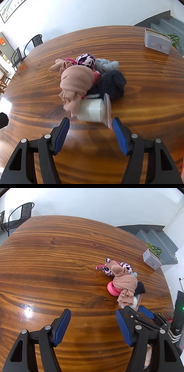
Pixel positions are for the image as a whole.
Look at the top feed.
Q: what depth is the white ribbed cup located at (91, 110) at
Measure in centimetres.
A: 12.5
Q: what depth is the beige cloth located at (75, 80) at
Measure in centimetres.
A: 11.8
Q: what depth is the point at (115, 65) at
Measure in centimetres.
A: 17.6
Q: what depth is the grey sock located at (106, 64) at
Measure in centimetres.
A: 17.6
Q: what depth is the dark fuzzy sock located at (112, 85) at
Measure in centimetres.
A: 12.8
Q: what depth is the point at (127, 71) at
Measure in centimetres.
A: 20.0
